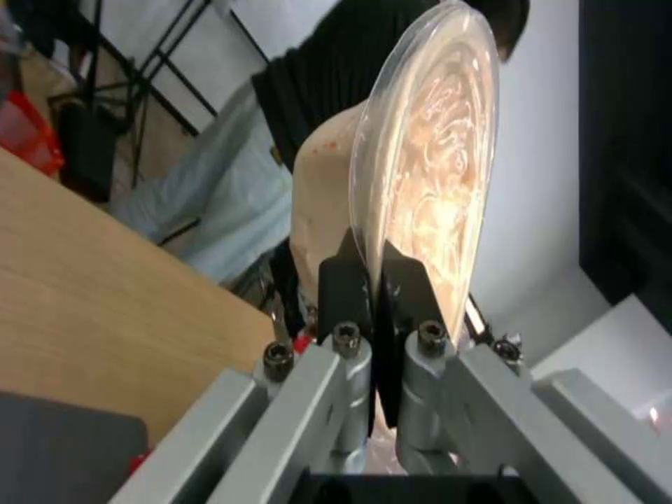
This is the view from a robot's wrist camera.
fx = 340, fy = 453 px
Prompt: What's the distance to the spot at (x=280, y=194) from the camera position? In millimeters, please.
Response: About 1116 mm.

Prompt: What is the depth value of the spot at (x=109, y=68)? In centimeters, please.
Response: About 216.7 cm.

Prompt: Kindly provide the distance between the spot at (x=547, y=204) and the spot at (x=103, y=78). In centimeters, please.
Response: About 423.8 cm.

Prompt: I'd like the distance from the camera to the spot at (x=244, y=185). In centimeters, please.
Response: About 110.6 cm.

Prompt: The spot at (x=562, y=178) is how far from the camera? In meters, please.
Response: About 3.713 m.

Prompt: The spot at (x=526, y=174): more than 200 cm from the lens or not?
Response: Yep.

